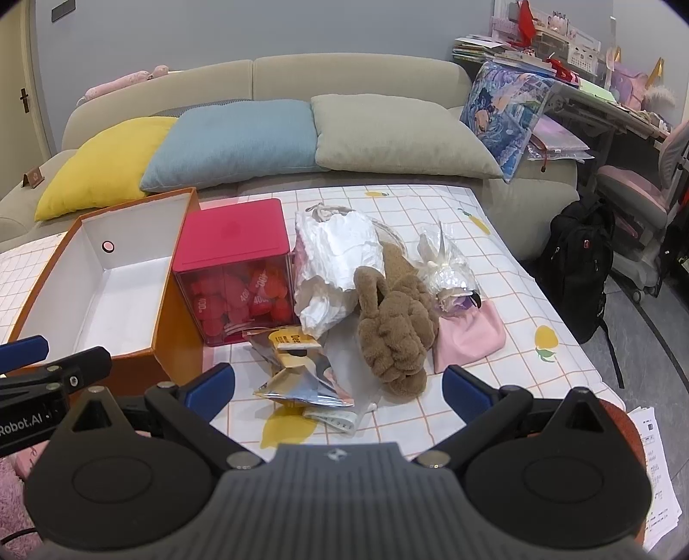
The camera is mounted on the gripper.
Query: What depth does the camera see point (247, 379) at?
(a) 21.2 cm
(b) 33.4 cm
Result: (b) 33.4 cm
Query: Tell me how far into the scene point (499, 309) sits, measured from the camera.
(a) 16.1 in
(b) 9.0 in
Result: (a) 16.1 in
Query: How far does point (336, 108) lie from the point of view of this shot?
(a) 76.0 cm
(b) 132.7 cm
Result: (a) 76.0 cm
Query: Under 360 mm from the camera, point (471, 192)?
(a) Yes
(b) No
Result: (b) No
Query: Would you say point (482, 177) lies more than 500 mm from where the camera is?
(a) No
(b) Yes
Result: (b) Yes
